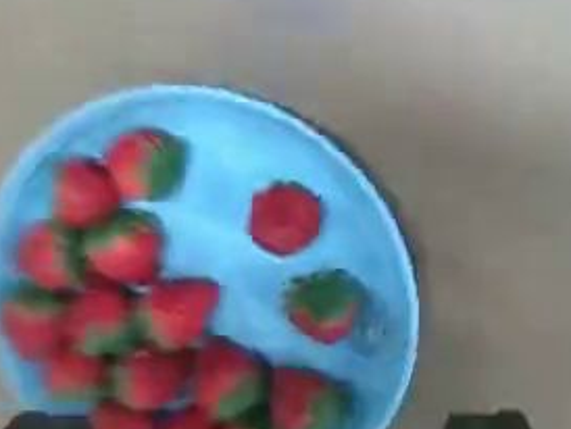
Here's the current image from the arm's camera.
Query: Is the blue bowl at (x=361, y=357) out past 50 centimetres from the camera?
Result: No
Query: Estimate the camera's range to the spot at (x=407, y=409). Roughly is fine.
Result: ~38 centimetres
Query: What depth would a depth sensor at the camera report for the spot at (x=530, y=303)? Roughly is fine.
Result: ~35 centimetres
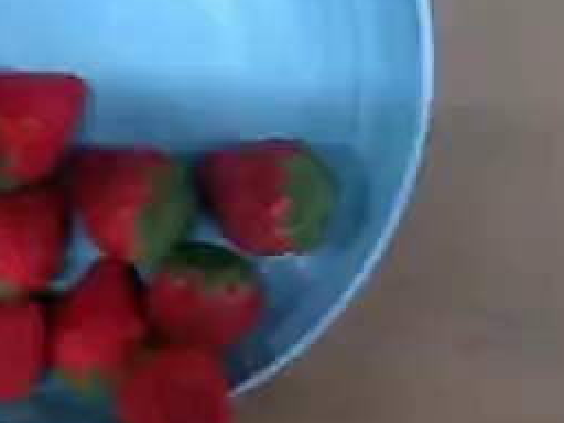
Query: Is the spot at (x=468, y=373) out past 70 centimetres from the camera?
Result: No
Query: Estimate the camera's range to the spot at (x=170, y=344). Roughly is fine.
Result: ~23 centimetres
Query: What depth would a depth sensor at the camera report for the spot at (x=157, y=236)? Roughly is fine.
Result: ~22 centimetres
